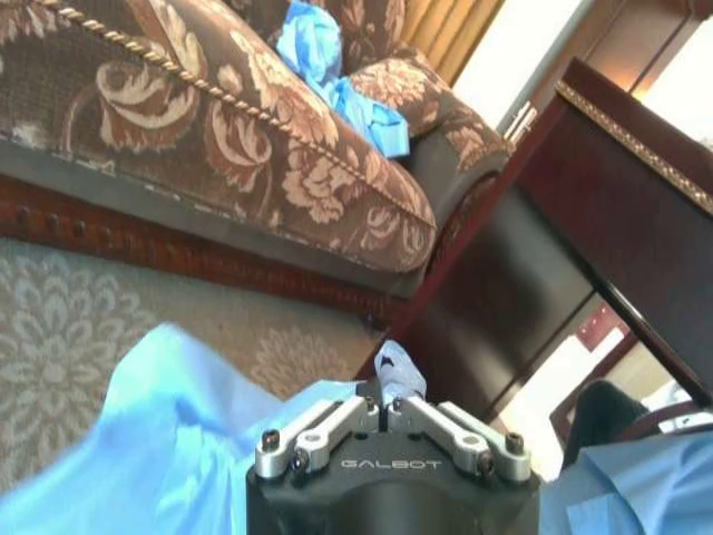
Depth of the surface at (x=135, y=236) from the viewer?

around 734 millimetres

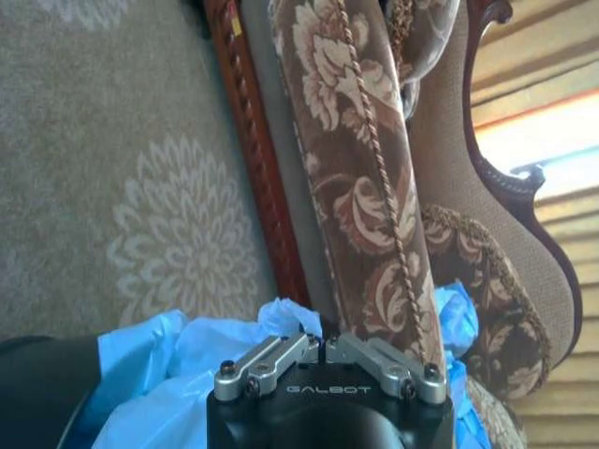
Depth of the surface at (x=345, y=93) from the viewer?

around 603 millimetres

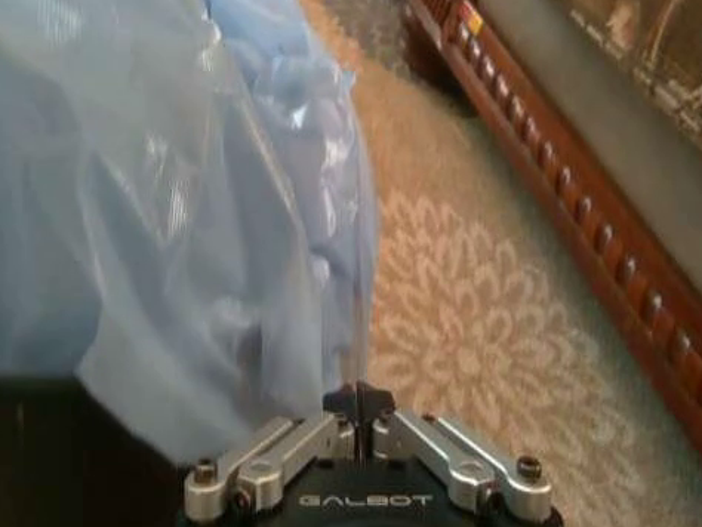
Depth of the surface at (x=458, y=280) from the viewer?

around 649 millimetres

